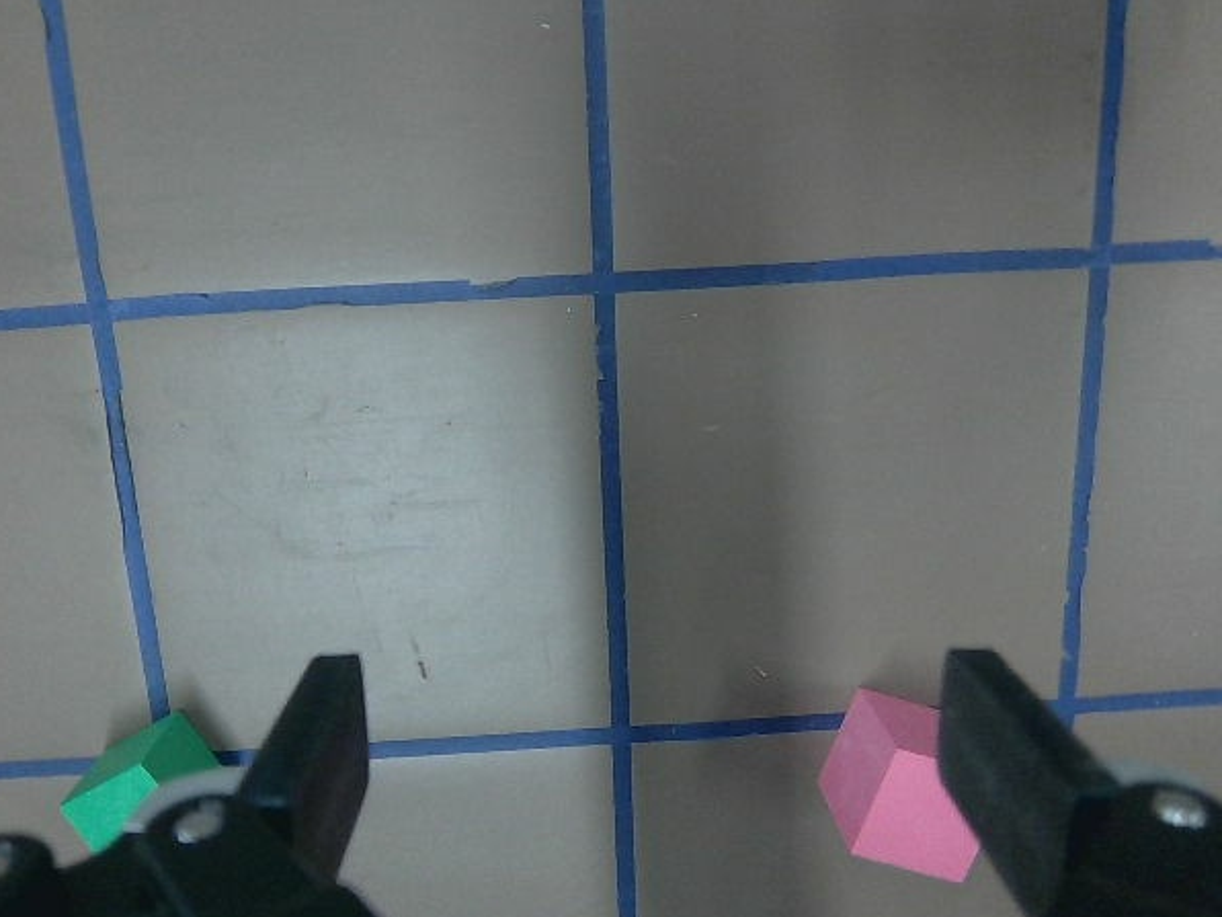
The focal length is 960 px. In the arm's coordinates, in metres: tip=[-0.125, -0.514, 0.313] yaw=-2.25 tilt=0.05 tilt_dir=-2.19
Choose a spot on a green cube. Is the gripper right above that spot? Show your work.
Green cube: pixel (167, 751)
Where the gripper would land: (590, 385)
Gap right in the picture ≈ -0.214 m
Gap up in the picture ≈ -0.174 m
Picture right, in the arm's axes = (cos(yaw), sin(yaw)) = (cos(-2.25), sin(-2.25)) = (-0.628, -0.778)
Picture up, in the arm's axes = (-sin(yaw), cos(yaw)) = (0.778, -0.628)
Move = gap right · picture right + gap up · picture up = -0.214 · (-0.628, -0.778) + (-0.174) · (0.778, -0.628) = (-0.001, 0.276) m
Target = tip + move = (-0.125, -0.514) + (-0.001, 0.276) = (-0.126, -0.238) m
Distance to move = √((-0.001)² + 0.276²) = 0.276 m
Lined up (within 0.02 m)? 0.276 ≥ 0.02, so no
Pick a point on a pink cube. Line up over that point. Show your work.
Pink cube: pixel (890, 807)
Where the gripper would land: (590, 385)
Gap right in the picture ≈ 0.138 m
Gap up in the picture ≈ -0.197 m
Picture right, in the arm's axes = (cos(yaw), sin(yaw)) = (cos(-2.25), sin(-2.25)) = (-0.628, -0.778)
Picture up, in the arm's axes = (-sin(yaw), cos(yaw)) = (0.778, -0.628)
Move = gap right · picture right + gap up · picture up = 0.138 · (-0.628, -0.778) + (-0.197) · (0.778, -0.628) = (-0.240, 0.016) m
Target = tip + move = (-0.125, -0.514) + (-0.240, 0.016) = (-0.365, -0.498) m
Distance to move = √((-0.240)² + 0.016²) = 0.241 m
Lined up to begin with (within 0.02 m)? 0.241 ≥ 0.02, so no
